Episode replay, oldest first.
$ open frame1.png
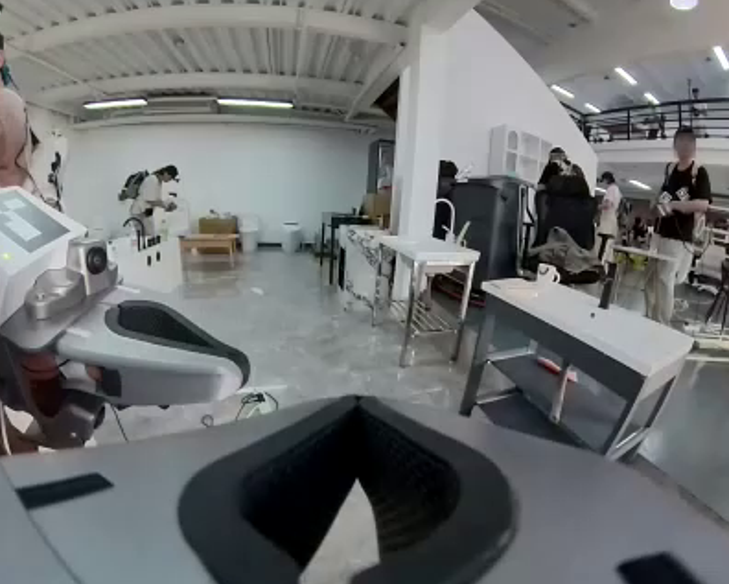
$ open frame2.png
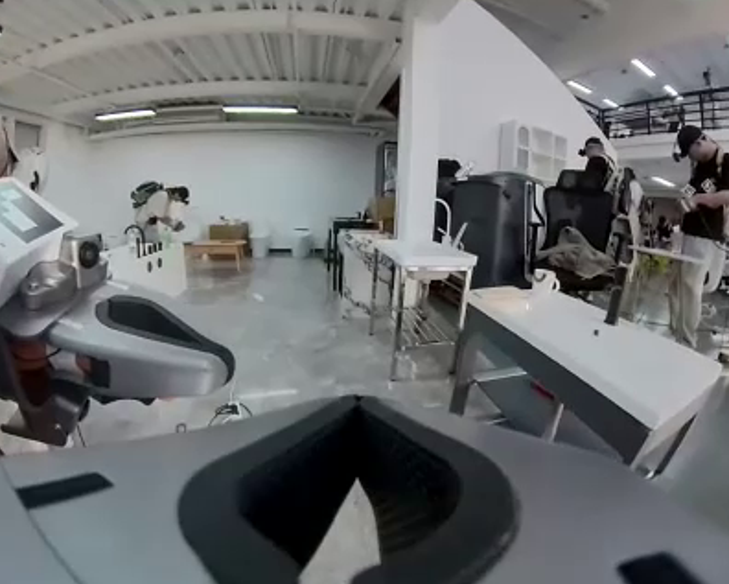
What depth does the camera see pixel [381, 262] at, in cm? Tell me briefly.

About 245 centimetres from the camera.

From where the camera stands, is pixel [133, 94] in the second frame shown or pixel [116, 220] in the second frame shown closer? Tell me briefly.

Going with pixel [133, 94] in the second frame shown.

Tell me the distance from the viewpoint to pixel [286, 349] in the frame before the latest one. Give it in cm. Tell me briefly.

Close to 201 centimetres.

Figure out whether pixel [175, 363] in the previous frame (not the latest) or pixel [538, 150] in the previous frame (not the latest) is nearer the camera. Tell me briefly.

Looks like pixel [175, 363] in the previous frame (not the latest).

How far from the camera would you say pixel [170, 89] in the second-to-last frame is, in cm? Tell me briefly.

338 centimetres or so.

